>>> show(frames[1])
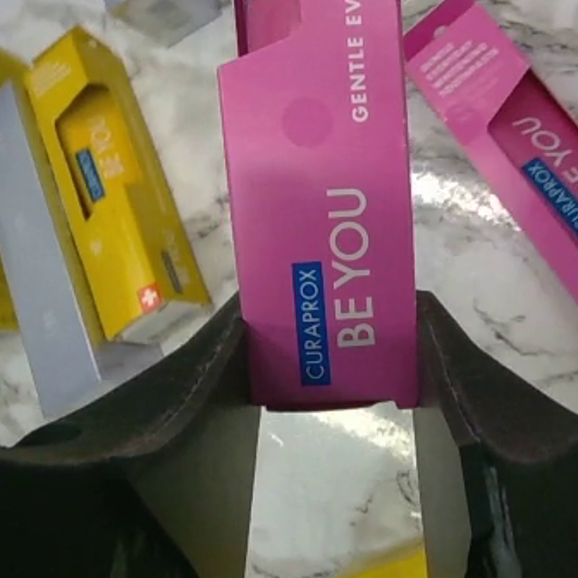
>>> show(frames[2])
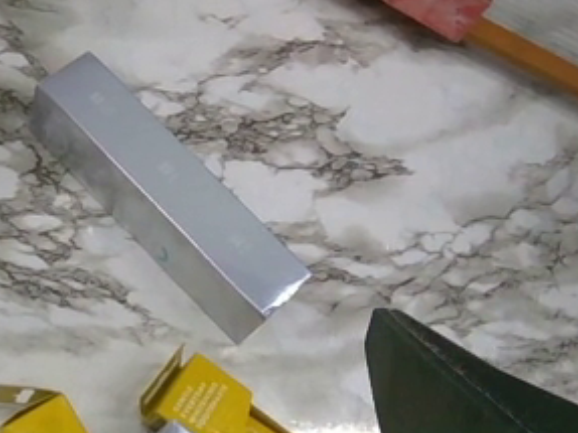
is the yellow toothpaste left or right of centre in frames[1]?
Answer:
Left.
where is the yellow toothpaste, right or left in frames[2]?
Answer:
Left.
